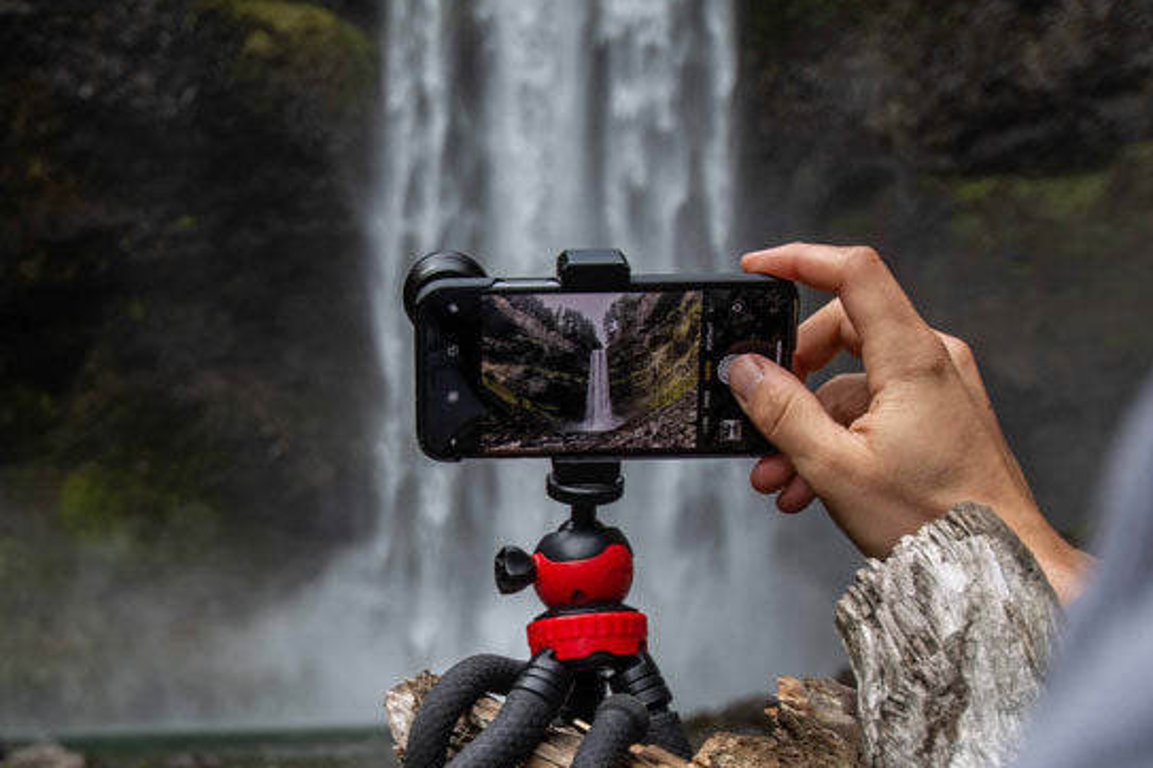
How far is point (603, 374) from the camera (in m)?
1.233
